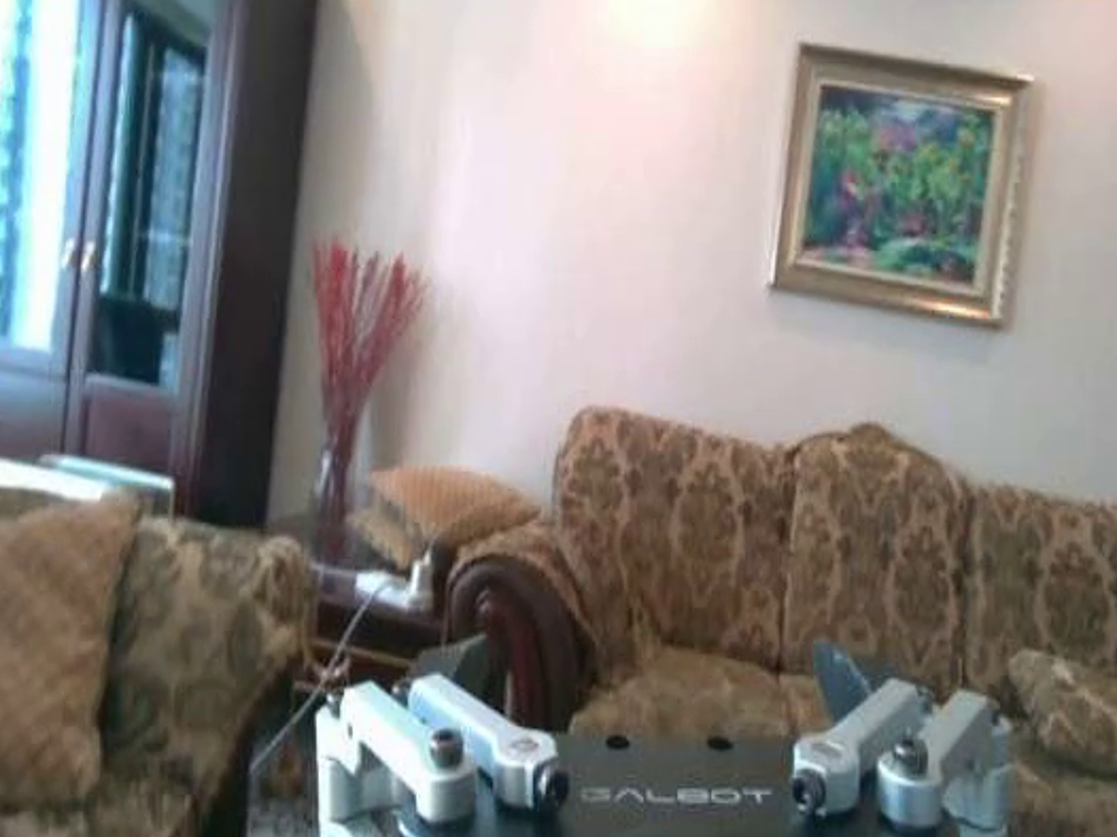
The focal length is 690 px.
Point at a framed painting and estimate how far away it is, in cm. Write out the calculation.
Location: (903, 145)
Edges: (788, 170), (1017, 200)
Span in pixels = sqrt((1017 - 788)**2 + (200 - 170)**2) = 231 px
True span ~ 77.7 cm
Distance from the camera = focal length * true span / span in pixels = 690 * 77.7 / 231 = 232.1 cm
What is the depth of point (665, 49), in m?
2.48
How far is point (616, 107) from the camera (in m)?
2.49
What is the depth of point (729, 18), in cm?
245.4
